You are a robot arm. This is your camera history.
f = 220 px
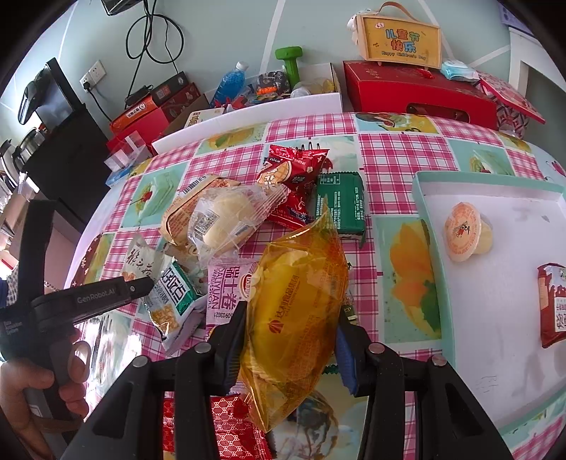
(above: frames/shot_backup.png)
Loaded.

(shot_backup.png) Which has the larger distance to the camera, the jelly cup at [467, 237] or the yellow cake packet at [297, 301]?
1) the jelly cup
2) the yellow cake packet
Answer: 1
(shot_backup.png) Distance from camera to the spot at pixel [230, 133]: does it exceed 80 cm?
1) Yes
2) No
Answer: 2
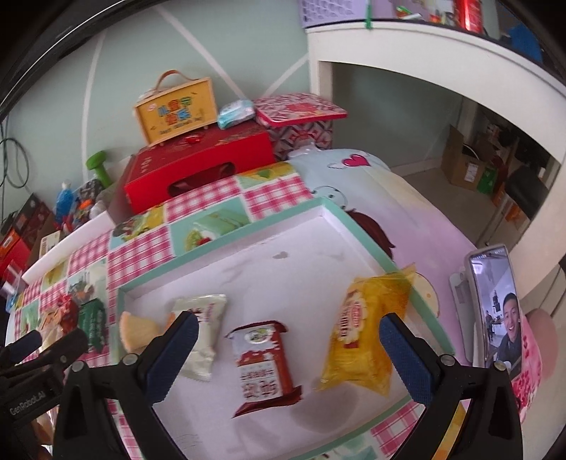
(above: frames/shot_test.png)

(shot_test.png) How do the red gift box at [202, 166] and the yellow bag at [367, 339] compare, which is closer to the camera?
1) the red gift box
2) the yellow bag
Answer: 2
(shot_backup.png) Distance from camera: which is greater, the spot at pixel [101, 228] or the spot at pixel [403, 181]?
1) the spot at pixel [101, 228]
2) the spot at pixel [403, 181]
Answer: 1
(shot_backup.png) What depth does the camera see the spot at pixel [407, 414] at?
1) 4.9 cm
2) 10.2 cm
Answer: 2
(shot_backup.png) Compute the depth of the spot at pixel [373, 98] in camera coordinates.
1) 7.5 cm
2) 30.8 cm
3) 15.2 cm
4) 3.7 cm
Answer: 2
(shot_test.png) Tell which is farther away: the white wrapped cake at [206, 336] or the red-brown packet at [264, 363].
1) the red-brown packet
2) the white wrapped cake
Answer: 2
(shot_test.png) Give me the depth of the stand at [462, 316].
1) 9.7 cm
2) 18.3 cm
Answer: 2
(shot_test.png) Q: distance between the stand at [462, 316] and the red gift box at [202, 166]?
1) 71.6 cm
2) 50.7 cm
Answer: 2
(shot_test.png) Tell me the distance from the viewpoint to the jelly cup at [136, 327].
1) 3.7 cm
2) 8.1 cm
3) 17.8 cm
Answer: 3
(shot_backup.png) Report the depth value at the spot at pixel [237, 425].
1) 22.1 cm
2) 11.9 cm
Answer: 2
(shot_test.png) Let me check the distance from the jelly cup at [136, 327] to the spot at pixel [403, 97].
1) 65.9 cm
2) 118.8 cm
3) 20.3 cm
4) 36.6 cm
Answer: 2
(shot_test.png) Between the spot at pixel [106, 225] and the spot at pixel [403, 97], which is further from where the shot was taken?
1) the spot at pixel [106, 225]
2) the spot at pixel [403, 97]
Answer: 2
